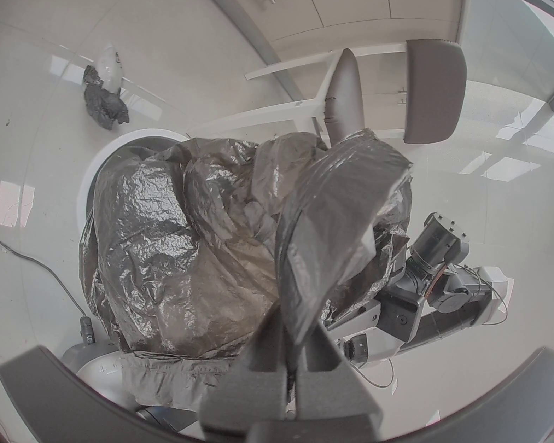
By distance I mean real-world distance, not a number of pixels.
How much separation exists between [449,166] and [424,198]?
0.894 ft

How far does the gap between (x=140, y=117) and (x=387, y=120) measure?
110.1 centimetres

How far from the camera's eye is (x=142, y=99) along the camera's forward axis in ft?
1.12

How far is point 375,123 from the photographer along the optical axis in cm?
87.8

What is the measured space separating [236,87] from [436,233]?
753mm

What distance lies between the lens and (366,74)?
56.0 cm

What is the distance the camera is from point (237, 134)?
0.66 m

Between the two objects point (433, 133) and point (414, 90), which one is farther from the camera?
point (433, 133)

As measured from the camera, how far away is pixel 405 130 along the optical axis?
0.55 metres

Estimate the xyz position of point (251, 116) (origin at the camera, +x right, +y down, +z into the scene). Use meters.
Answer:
(-0.057, -0.221, 0.351)

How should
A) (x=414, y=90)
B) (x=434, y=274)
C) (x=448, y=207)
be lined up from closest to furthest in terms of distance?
1. (x=434, y=274)
2. (x=414, y=90)
3. (x=448, y=207)

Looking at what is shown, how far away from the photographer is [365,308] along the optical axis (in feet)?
0.49

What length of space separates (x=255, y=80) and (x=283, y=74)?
0.18 metres

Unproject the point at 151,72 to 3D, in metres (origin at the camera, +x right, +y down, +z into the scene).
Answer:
(-0.337, -0.377, 0.332)

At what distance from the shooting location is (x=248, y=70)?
1.986 ft

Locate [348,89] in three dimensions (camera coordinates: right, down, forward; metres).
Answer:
(0.137, -0.258, 0.288)

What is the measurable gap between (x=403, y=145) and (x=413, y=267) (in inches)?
43.61

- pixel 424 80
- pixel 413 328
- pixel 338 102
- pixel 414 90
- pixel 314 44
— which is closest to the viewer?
pixel 413 328

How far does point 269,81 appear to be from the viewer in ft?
2.40

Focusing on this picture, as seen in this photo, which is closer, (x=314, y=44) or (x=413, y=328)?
(x=413, y=328)

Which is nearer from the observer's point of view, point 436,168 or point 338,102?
point 338,102

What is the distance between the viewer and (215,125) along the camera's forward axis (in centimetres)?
41.3

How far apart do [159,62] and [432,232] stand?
2.263 ft
